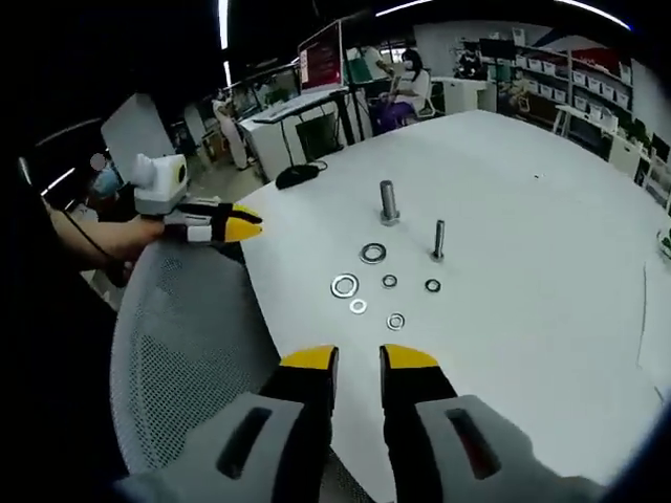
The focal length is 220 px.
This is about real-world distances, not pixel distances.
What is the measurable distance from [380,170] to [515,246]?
327mm

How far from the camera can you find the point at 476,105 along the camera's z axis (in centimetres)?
255.2

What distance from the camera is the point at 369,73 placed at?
1.440 m

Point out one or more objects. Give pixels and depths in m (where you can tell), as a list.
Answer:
- thick stud (390, 201): 0.308 m
- thin threaded stud (438, 238): 0.244 m
- mesh chair (189, 346)
- white table (545, 314)
- largest washer (345, 285): 0.273 m

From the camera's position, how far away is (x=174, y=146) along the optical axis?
3827 mm

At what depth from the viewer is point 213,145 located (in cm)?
409.6

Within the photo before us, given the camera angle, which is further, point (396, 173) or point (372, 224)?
point (396, 173)

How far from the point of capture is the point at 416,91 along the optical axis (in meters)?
1.832

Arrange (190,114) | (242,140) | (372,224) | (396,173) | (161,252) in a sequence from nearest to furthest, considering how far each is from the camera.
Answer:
(161,252)
(372,224)
(396,173)
(242,140)
(190,114)

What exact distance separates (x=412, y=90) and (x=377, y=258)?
2.390 metres

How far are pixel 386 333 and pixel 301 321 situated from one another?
3.96 inches

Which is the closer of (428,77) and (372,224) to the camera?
(372,224)

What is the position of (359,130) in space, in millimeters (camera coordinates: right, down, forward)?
(94, -1147, 1918)

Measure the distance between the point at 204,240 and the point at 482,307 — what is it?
0.334 meters

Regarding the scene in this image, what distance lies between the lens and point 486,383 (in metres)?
0.150

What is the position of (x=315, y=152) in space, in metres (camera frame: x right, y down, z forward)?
(-0.353, -0.996, 2.105)

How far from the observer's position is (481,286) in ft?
0.734

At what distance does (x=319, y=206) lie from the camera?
414mm
